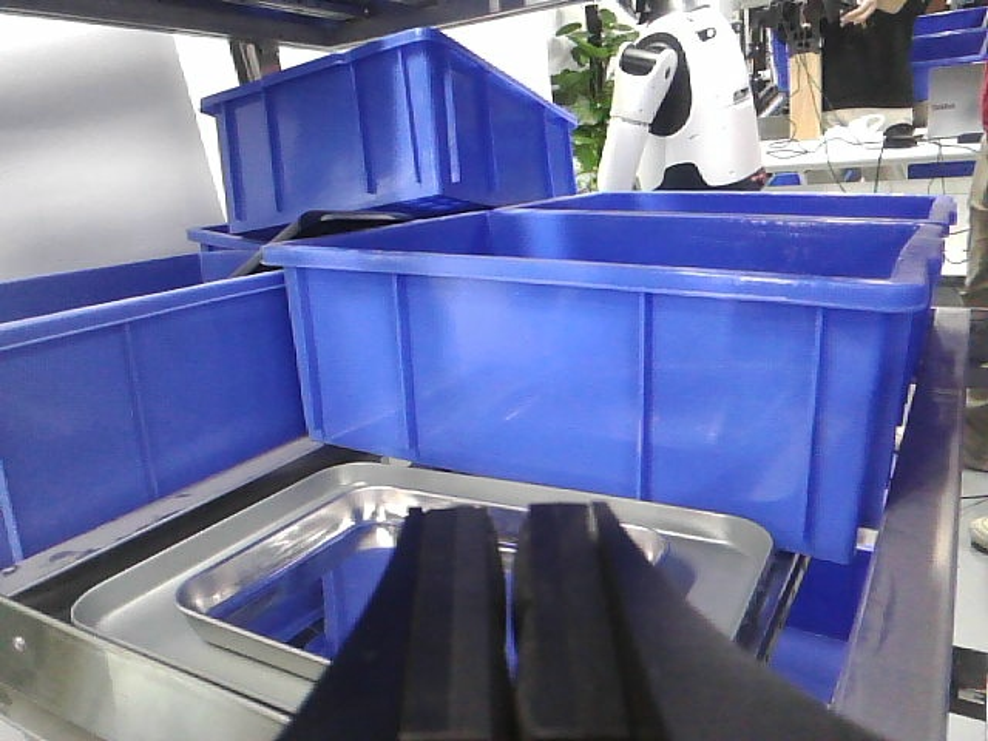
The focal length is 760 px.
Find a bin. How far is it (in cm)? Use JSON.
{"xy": [676, 358], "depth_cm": 47.6}
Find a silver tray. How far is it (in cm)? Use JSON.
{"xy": [341, 544], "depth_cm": 52.5}
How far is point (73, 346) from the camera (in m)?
0.535
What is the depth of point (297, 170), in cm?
89.4
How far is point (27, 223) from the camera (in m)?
0.909
